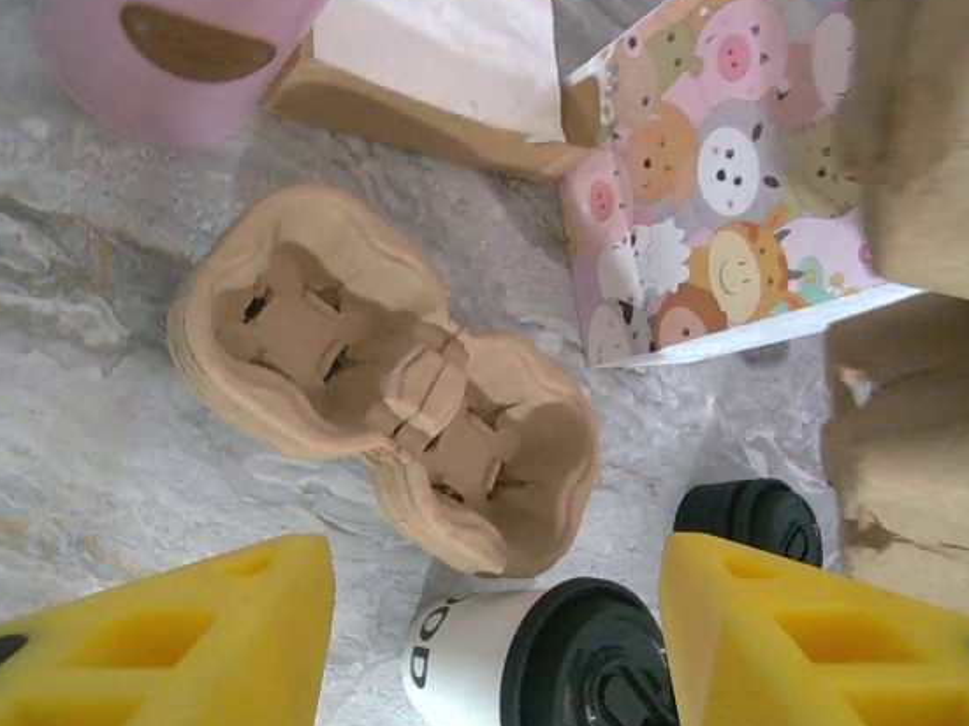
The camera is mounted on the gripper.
> In order to align with the brown oval label at (190, 48), should the arm translate left or right? Reply in plain English.
It's left for the brown oval label at (190, 48).
> In order to align with the pink cup at (174, 4), should the arm translate left or right? Reply in plain English.
It's left for the pink cup at (174, 4).
> Need the vertical delta between the gripper's pointing axis and the pink cup at (174, 4) in end-effector coordinates. Give it in inches. Reply in plain English.
Roughly 2.6 inches up.
> Along the gripper's pointing direction, would the brown oval label at (190, 48) lie beyond a 10 inches advance? True or false?
False
> How far should the end effector advance along its axis to be level with the pink cup at (174, 4)? Give it in inches. Reply in plain English.
8.0 inches.
> Up-down offset from the TCP line to the brown oval label at (190, 48), per the wrist camera? Give it in inches. Reply in plain English.
1.9 inches up relative to the gripper axis.
